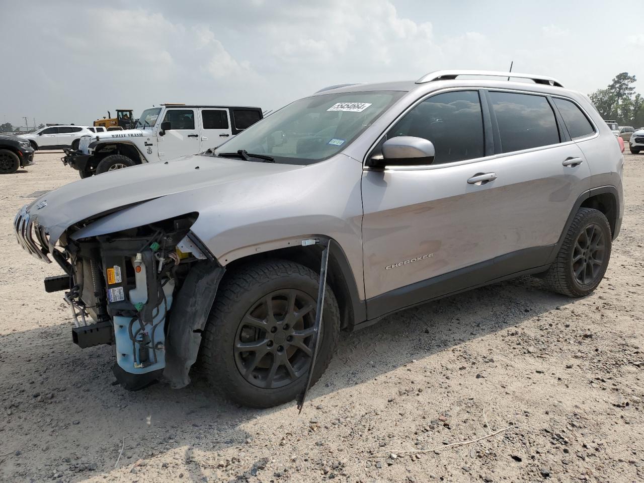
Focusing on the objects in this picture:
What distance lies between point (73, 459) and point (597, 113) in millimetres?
4787

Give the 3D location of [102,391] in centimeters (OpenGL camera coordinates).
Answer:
(-132, -90, -300)

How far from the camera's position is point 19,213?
292 centimetres

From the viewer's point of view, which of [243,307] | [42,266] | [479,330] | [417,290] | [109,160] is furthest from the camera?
[109,160]

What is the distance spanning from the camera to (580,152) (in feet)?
13.5

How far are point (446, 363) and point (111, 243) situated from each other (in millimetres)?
2236

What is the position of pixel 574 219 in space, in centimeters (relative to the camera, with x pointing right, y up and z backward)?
(211, 18, -417)

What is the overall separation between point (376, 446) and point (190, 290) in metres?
1.22

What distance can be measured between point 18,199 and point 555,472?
11053 mm

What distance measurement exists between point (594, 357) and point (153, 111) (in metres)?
11.0

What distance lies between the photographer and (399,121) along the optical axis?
10.3ft

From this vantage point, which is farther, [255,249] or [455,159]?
[455,159]

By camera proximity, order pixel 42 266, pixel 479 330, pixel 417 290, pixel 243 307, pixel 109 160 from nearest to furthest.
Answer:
pixel 243 307 → pixel 417 290 → pixel 479 330 → pixel 42 266 → pixel 109 160

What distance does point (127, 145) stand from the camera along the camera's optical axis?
444 inches

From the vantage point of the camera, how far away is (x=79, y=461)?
94.3 inches

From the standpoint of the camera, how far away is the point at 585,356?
343 cm

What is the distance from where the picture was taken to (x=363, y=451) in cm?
246

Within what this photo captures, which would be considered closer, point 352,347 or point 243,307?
point 243,307

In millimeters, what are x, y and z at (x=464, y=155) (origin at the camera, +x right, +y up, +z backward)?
(979, 592, -3420)

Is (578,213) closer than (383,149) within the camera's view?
No

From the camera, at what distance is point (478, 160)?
136 inches

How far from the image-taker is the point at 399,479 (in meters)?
2.27

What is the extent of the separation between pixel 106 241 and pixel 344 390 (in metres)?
1.61
